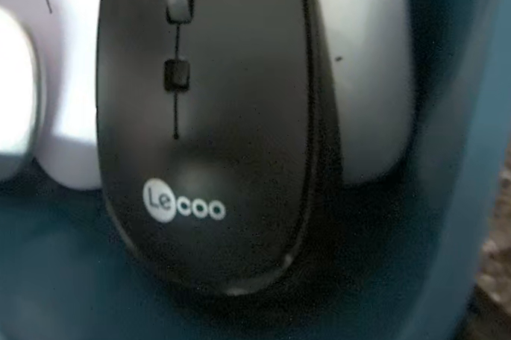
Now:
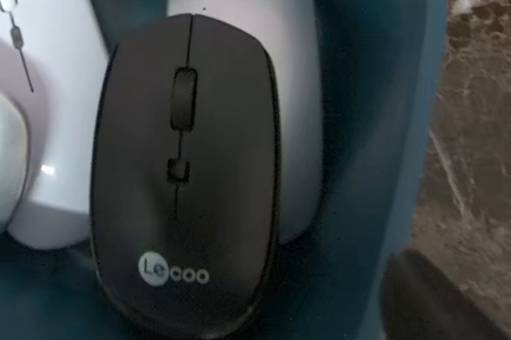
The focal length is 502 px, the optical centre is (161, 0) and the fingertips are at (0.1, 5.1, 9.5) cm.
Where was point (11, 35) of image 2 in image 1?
out of view
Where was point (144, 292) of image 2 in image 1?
[154, 231]
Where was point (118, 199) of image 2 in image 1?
[114, 116]
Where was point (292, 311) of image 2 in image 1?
[371, 268]
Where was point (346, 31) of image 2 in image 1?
out of view
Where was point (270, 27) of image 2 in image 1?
out of view
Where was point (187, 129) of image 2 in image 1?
[185, 22]
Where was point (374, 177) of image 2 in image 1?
[469, 80]
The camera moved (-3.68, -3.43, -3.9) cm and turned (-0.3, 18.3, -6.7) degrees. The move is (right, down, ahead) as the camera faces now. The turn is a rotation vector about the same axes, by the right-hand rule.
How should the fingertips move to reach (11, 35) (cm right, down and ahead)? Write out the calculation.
Same point in image 1: out of view, so can't triangulate
Estimated depth ≈ 18.6 cm
Right of the camera = (x − centre x) × depth / focal length = (11 − 161) × 18.6 / 502 = -5.6 cm
Down from the camera = (y − centre y) × depth / focal length = (35 − 0) × 18.6 / 502 = 1.3 cm
Offset = (right, down, depth) − fingertips = (-5.6, 1.3, 18.6) − (0.1, 5.1, 9.5) = (-5.7, -3.8, 9.1) cm
Would closing now pinch that exact spot? no
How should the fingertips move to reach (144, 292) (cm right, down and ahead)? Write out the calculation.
Same point in image 1: (154, 231)
Lens distortion: small
With the camera's turn undone = (154, 231) rotated by (0.3, -18.3, 6.7) degrees = (-42, 231)
Parallax in x = -42 − 144 = -186 px
Pixels from centre = -42 − 161 = -203 px
Depth = (focal length × move right − pixels from centre × move ahead) / parallax = (502 × (-3.68) − (-203) × (-3.9)) / (-186) = (-1847.36 − 791.7) / (-186) = -2639.06 / (-186) = 14.2 cm
Right of the camera ≈ -0.5 cm
Down from the camera ≈ 7.7 cm
Offset = (right, down, depth) − fingertips = (-0.5, 7.7, 14.2) − (0.1, 5.1, 9.5) = (-0.6, 2.6, 4.7) cm
Would closing now pinch that exact spot? no
